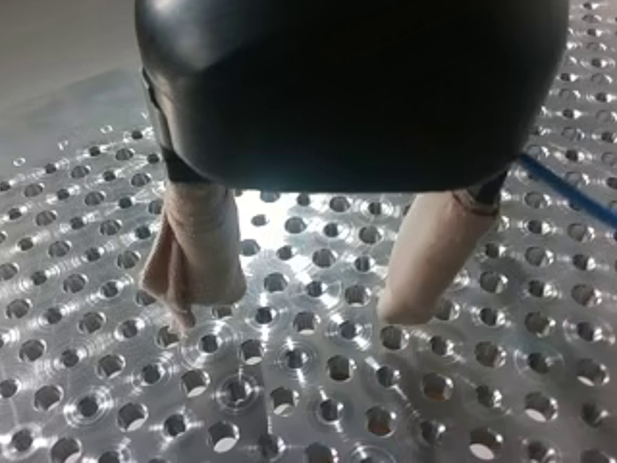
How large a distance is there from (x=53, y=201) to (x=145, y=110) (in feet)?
0.216

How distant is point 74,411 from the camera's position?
172mm

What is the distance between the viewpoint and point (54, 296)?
0.666ft

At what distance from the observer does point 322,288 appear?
19.9cm

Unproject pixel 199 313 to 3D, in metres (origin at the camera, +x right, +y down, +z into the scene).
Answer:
(-0.036, 0.027, 0.194)

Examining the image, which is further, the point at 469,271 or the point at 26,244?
the point at 26,244

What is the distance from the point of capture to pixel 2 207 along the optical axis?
0.776 ft

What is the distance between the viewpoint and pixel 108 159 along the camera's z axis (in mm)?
254

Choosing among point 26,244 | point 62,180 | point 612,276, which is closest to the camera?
point 612,276

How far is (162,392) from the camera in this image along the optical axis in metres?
0.174

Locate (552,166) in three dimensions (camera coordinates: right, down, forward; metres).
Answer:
(0.095, -0.025, 0.234)

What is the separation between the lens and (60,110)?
282 millimetres

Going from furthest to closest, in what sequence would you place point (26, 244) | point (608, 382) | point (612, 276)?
point (26, 244)
point (612, 276)
point (608, 382)

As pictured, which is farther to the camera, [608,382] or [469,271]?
[469,271]

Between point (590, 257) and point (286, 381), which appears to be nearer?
point (286, 381)

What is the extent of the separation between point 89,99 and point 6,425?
0.560ft

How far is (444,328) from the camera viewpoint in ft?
0.607

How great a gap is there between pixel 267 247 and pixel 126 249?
5.3 centimetres

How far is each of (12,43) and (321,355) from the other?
0.904 ft

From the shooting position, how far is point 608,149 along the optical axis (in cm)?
23.9

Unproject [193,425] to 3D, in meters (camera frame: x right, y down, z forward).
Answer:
(-0.033, 0.056, 0.167)

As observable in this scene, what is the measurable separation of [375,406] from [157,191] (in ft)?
0.414

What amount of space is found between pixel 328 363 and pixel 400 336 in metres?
0.025
